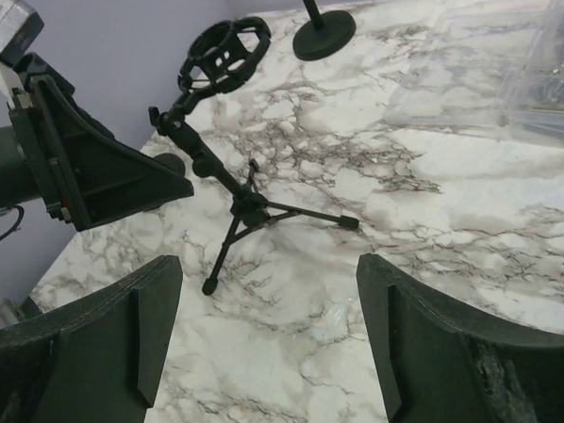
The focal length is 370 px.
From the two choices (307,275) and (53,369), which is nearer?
(53,369)

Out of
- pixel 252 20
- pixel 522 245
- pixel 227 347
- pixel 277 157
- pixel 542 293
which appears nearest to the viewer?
pixel 542 293

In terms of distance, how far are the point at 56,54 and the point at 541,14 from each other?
0.705 m

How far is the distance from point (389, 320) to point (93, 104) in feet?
2.323

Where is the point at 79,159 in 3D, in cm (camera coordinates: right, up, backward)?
(-13.6, 3.5, -24.7)

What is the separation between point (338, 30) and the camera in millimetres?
594

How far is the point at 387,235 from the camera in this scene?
38.4 cm

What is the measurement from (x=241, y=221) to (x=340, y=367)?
0.198 meters

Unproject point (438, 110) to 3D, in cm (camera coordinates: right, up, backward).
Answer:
(18.6, 12.0, -44.0)

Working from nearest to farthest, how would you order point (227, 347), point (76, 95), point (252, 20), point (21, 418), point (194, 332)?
point (21, 418) → point (252, 20) → point (227, 347) → point (194, 332) → point (76, 95)

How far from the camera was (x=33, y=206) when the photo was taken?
25.01 inches

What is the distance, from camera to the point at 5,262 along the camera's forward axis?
0.627 meters

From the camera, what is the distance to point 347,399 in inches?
12.58

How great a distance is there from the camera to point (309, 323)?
372mm

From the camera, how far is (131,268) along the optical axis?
0.539m

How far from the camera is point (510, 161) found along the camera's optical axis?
366 millimetres

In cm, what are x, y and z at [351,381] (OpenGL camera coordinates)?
(6.2, -15.1, -32.6)

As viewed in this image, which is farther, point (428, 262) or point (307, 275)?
point (307, 275)

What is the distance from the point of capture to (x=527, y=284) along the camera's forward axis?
0.998ft

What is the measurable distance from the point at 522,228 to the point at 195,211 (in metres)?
0.403

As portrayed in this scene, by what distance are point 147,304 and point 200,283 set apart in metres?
0.363

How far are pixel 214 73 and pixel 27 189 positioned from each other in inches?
6.94

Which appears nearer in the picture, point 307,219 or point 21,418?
point 21,418
